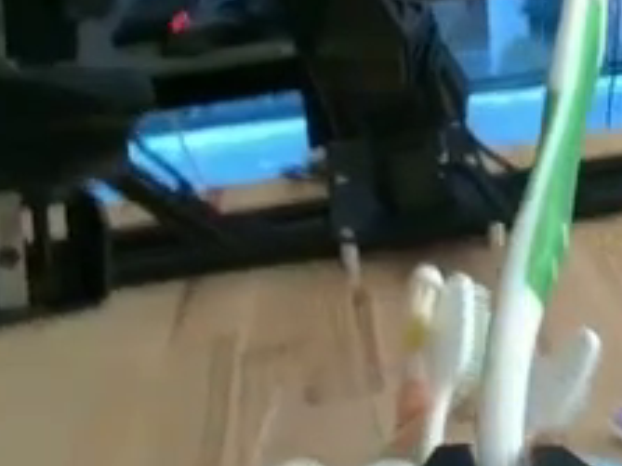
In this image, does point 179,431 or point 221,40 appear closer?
point 179,431

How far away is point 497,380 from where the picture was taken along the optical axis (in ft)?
0.338

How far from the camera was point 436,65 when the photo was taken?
2.035ft

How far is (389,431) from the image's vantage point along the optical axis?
0.465m

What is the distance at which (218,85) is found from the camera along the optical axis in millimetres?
1024

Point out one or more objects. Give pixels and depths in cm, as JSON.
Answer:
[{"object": "green-and-white toothbrush", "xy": [553, 132], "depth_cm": 12.3}]

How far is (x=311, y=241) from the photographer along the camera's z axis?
25.92 inches

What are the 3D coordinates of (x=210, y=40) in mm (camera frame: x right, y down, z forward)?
(-104, -207, 1030)

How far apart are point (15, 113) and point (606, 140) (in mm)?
629

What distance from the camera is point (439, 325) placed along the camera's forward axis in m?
0.253

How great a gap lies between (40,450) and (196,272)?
0.650 ft

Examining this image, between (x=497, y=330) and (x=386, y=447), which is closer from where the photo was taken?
(x=497, y=330)

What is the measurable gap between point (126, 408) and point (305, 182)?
30.6 cm

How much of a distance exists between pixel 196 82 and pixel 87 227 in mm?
771

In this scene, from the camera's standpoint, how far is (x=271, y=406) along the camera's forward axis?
1.653 feet

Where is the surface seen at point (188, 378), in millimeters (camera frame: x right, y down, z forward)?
(-71, 87, 543)

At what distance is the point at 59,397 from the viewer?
0.547m

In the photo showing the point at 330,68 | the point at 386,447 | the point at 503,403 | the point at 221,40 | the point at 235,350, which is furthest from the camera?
the point at 221,40
